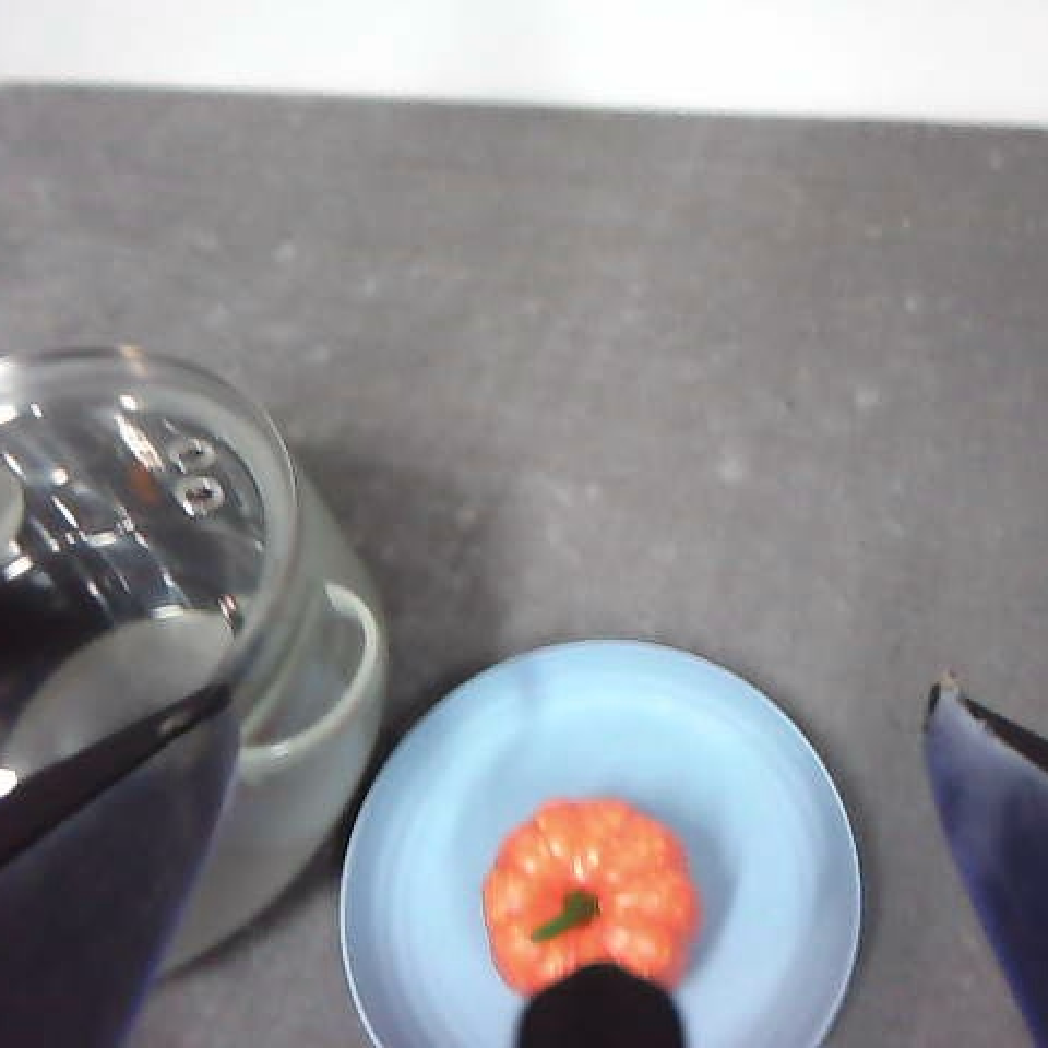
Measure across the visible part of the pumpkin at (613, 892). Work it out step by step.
True size ≈ 7.4 cm
Endpoints: (483, 901), (692, 887)
Apparent size = √((692 - 483)² + (901 - 887)²) = 209 px
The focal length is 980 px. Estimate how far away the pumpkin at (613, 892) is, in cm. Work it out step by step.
Distance = focal length · true size / apparent size = 980 · 7.4 / 209 = 34.7 cm
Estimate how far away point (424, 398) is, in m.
0.58
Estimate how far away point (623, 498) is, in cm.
51.8
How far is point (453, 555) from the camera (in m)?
0.51
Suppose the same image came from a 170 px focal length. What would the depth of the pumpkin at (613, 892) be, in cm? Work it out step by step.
Distance = focal length · true size / apparent size = 170 · 7.4 / 209 = 6.0 cm
